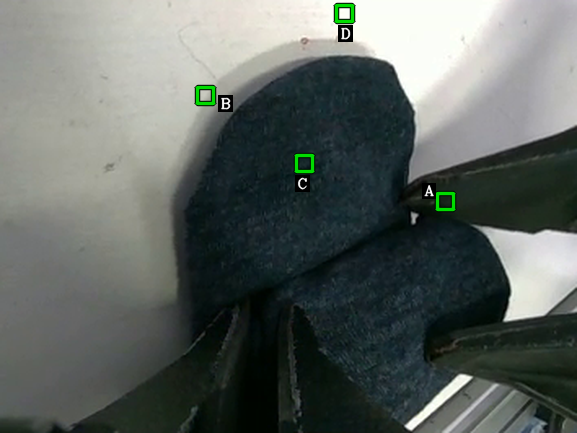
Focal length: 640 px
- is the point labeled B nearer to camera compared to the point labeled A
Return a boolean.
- True
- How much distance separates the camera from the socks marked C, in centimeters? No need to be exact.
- Approx. 15 cm.
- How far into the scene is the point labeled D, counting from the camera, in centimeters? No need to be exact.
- Approx. 16 cm.
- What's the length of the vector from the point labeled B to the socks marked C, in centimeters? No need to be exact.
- Approx. 3 cm.
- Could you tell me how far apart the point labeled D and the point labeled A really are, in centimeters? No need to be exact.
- Approx. 6 cm.
